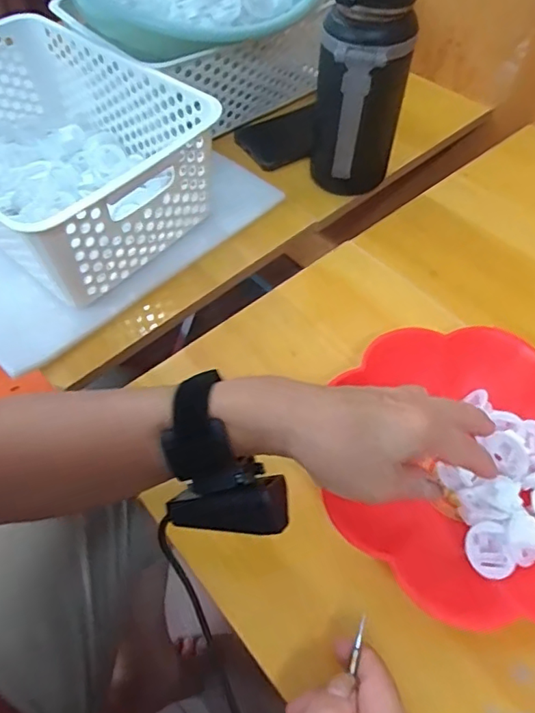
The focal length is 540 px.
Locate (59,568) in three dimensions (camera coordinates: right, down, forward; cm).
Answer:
(-16.9, 17.1, 43.6)

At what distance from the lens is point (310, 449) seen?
0.285 meters

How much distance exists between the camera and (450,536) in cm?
36.9

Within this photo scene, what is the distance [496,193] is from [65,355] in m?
0.469

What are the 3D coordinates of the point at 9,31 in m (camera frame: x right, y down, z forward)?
(-0.268, -0.338, 0.536)

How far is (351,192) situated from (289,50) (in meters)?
0.174

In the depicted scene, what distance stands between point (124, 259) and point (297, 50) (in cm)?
32.5

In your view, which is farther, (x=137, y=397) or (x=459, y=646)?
(x=459, y=646)

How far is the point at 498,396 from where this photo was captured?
0.404 m

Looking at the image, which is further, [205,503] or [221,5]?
[221,5]

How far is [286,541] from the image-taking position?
0.395 m

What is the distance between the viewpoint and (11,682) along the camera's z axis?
406mm

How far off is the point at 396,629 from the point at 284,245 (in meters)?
0.343

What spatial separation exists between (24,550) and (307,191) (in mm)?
425

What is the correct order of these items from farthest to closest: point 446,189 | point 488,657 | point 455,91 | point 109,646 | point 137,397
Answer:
point 455,91, point 446,189, point 109,646, point 488,657, point 137,397

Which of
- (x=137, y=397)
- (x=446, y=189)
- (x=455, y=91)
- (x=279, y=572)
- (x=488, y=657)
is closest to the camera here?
(x=137, y=397)

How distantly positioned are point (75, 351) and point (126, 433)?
0.655ft

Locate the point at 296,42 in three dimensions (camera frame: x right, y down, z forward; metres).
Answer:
(0.030, -0.339, 0.575)

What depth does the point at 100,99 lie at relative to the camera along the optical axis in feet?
1.792

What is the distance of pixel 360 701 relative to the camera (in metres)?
0.277

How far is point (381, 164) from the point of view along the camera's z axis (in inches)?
21.48

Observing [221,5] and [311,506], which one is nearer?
[311,506]

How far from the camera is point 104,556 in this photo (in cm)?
45.7
